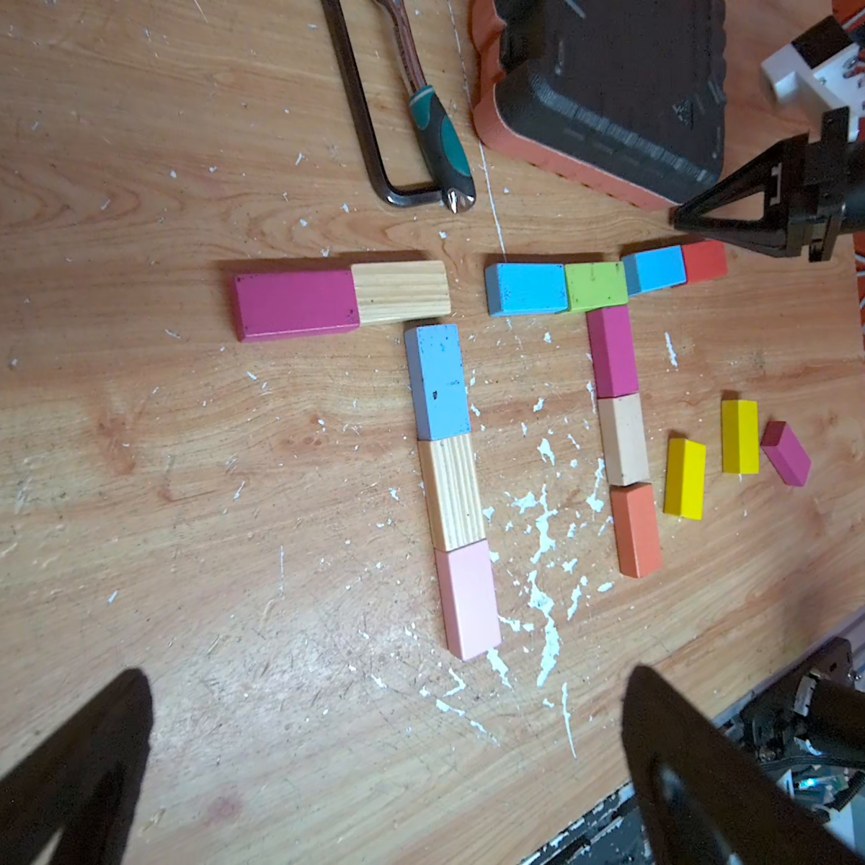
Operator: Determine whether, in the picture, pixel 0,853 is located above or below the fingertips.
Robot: below
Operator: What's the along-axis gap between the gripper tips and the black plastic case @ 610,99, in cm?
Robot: 27.5 cm
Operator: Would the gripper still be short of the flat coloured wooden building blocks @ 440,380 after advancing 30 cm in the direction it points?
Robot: no
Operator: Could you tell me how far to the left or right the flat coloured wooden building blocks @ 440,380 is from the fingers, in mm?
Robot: right by 31 mm
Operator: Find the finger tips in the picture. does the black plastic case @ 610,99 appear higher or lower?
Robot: higher
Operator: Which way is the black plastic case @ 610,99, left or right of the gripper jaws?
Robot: right
